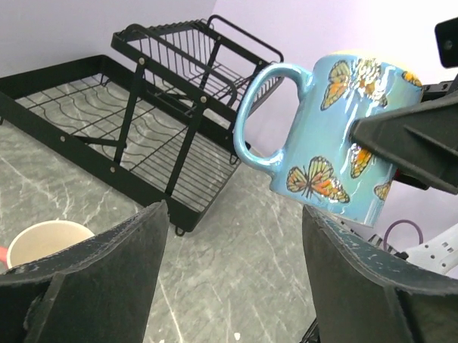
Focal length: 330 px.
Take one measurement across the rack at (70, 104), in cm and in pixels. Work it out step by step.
Physical size ≈ 28.8 cm
Edges: (85, 170), (175, 23)
Apparent size = √((175 - 85)² + (170 - 23)²) = 172 px
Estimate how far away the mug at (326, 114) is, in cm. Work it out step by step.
Physical size ≈ 10.8 cm
Edges: (295, 200), (349, 53)
Apparent size = √((349 - 295)² + (200 - 53)²) = 157 px
Depth = focal length × physical size / apparent size = 330 × 10.8 / 157 = 22.7 cm
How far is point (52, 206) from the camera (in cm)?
48.0
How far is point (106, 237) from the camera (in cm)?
9.9
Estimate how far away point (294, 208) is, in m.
0.746
